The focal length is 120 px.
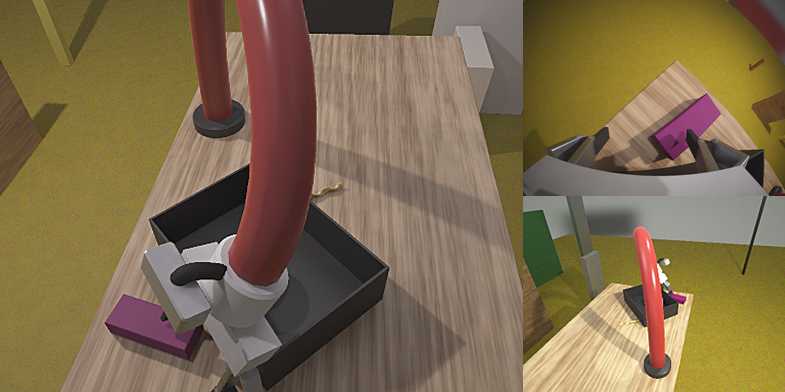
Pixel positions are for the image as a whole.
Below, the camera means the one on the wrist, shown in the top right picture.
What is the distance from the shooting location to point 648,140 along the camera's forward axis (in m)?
0.164

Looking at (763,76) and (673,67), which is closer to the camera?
(673,67)

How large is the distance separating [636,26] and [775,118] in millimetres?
2180

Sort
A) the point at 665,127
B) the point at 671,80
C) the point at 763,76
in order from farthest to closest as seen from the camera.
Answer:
1. the point at 763,76
2. the point at 671,80
3. the point at 665,127

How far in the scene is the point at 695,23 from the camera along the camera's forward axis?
163.5cm

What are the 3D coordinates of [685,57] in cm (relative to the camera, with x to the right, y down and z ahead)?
(35.4, -46.2, 133.8)

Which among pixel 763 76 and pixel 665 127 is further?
pixel 763 76

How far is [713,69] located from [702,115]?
4.709 ft

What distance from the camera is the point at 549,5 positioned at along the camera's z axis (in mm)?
1262

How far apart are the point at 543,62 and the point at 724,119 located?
5.322ft

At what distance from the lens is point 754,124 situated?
50.03 inches

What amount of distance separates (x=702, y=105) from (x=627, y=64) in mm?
1093

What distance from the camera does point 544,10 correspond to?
1.199 meters

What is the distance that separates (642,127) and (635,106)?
0.032m

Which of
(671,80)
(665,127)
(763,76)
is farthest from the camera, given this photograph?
(763,76)

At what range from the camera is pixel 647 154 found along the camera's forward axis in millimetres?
157

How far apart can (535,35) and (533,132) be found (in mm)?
1345

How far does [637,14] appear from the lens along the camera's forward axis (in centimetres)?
144.6

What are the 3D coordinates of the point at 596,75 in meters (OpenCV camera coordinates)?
(-0.536, -0.210, 1.062)

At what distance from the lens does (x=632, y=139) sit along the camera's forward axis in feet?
0.524

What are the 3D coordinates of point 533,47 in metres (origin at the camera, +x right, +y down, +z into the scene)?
(-1.575, -0.641, 0.984)

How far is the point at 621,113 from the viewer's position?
168mm
